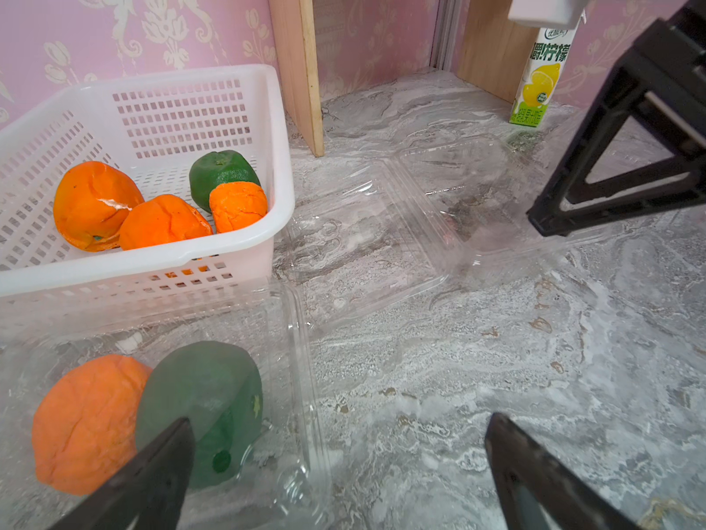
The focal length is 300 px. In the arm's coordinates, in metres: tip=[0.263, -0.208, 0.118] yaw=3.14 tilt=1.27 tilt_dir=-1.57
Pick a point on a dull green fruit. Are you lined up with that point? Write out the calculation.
Dull green fruit: at (204, 404)
Going straight down, the gripper lands at: (346, 499)
Offset right in the picture ≈ -0.071 m
Offset up in the picture ≈ 0.028 m
Picture right, in the arm's axes = (cos(yaw), sin(yaw)) = (cos(3.14), sin(3.14)) = (-1.000, 0.002)
Picture up, in the arm's axes = (-sin(yaw), cos(yaw)) = (-0.002, -1.000)
Move = offset right * picture right + offset up * picture up = -0.071 * (-1.000, 0.002) + 0.028 * (-0.002, -1.000) = (0.071, -0.028) m
Target = tip + move = (0.263, -0.208) + (0.071, -0.028) = (0.334, -0.236) m
Distance to move = sqrt(0.071^2 + (-0.028)^2) = 0.076 m
Lined up (within 0.02 m)? 0.076 >= 0.02, so no
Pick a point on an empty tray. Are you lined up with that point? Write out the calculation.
Empty tray: at (369, 238)
Going straight down, the gripper lands at: (346, 499)
Offset right in the picture ≈ 0.030 m
Offset up in the picture ≈ 0.213 m
Picture right, in the arm's axes = (cos(yaw), sin(yaw)) = (cos(3.14), sin(3.14)) = (-1.000, 0.002)
Picture up, in the arm's axes = (-sin(yaw), cos(yaw)) = (-0.002, -1.000)
Move = offset right * picture right + offset up * picture up = 0.030 * (-1.000, 0.002) + 0.213 * (-0.002, -1.000) = (-0.030, -0.213) m
Target = tip + move = (0.263, -0.208) + (-0.030, -0.213) = (0.233, -0.421) m
Distance to move = sqrt((-0.030)^2 + (-0.213)^2) = 0.215 m
Lined up (within 0.02 m)? 0.215 >= 0.02, so no
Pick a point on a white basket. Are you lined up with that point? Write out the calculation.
White basket: at (104, 270)
Going straight down, the gripper lands at: (346, 499)
Offset right in the picture ≈ -0.124 m
Offset up in the picture ≈ 0.076 m
Picture right, in the arm's axes = (cos(yaw), sin(yaw)) = (cos(3.14), sin(3.14)) = (-1.000, 0.002)
Picture up, in the arm's axes = (-sin(yaw), cos(yaw)) = (-0.002, -1.000)
Move = offset right * picture right + offset up * picture up = -0.124 * (-1.000, 0.002) + 0.076 * (-0.002, -1.000) = (0.124, -0.076) m
Target = tip + move = (0.263, -0.208) + (0.124, -0.076) = (0.387, -0.284) m
Distance to move = sqrt(0.124^2 + (-0.076)^2) = 0.145 m
Lined up (within 0.02 m)? 0.145 >= 0.02, so no
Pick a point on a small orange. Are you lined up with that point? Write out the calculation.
Small orange: at (238, 206)
Going straight down, the gripper lands at: (346, 499)
Offset right in the picture ≈ -0.090 m
Offset up in the picture ≈ 0.187 m
Picture right, in the arm's axes = (cos(yaw), sin(yaw)) = (cos(3.14), sin(3.14)) = (-1.000, 0.002)
Picture up, in the arm's axes = (-sin(yaw), cos(yaw)) = (-0.002, -1.000)
Move = offset right * picture right + offset up * picture up = -0.090 * (-1.000, 0.002) + 0.187 * (-0.002, -1.000) = (0.090, -0.187) m
Target = tip + move = (0.263, -0.208) + (0.090, -0.187) = (0.353, -0.395) m
Distance to move = sqrt(0.090^2 + (-0.187)^2) = 0.208 m
Lined up (within 0.02 m)? 0.208 >= 0.02, so no
